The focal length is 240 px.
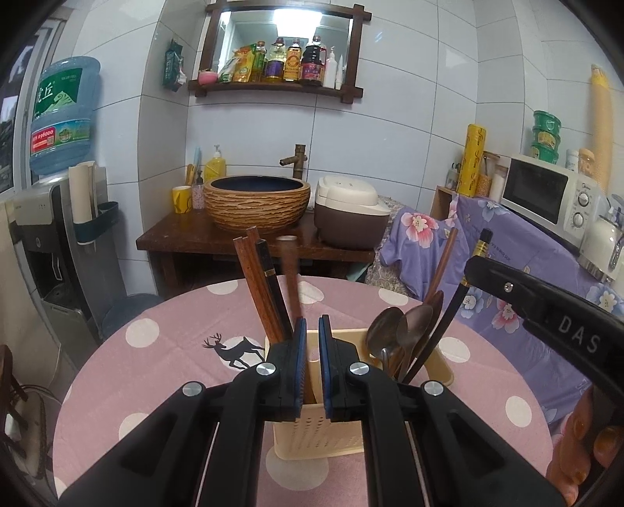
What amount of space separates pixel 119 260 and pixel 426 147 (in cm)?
150.6

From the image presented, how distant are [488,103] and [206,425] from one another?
152.8 cm

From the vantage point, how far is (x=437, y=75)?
83.0 cm

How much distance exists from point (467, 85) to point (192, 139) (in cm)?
148.6

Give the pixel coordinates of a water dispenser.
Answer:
[59,218]

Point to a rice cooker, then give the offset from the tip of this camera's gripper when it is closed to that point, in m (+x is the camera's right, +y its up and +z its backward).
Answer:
(347, 215), offset (0.097, 0.163, -0.517)

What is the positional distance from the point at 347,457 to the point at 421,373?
0.611 ft

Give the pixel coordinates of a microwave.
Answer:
(554, 195)

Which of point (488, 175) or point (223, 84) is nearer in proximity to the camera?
point (223, 84)

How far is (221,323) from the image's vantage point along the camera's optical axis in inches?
15.31

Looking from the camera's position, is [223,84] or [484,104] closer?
[223,84]

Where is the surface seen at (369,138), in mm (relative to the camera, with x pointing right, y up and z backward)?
(267, 578, -998)

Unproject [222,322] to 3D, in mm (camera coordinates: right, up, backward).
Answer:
(-159, -107, -391)

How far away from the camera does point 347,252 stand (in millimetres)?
728

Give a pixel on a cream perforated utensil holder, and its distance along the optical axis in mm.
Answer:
(318,437), 165 mm

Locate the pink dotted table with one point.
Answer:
(164, 351)

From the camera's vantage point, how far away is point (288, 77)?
76.7 centimetres

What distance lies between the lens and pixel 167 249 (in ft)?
2.176

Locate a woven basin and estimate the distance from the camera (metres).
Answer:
(257, 207), 0.676 metres

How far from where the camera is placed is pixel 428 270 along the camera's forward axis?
2.351 feet

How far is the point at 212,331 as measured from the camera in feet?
1.208

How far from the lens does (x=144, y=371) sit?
0.264 m
